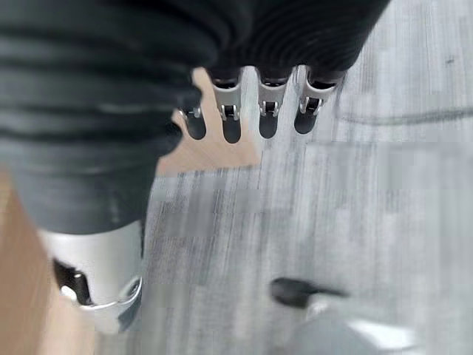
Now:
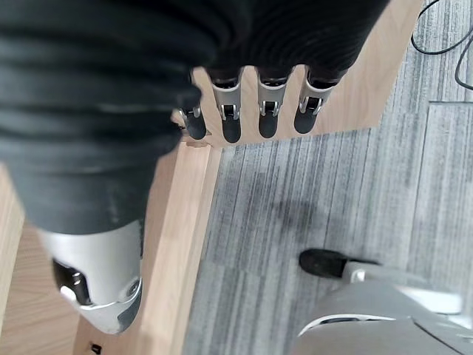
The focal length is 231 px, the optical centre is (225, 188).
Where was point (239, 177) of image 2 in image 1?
hidden
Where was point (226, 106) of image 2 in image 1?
on the gripper
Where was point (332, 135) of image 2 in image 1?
[228, 166]
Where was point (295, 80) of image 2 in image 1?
hidden
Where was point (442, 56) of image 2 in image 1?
hidden
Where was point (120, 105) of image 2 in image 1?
on the gripper
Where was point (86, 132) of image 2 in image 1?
on the gripper
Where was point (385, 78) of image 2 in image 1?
hidden
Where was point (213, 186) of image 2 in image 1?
hidden
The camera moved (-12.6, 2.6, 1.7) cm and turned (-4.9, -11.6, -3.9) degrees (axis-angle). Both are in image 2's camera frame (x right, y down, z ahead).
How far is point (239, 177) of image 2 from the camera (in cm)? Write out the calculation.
Same point in image 1: hidden, so can't triangulate
Estimated depth ≈ 63.3 cm
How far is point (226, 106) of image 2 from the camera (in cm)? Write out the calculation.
Same point in image 1: it moves with the camera, so can't triangulate
Estimated depth ≈ 16.3 cm
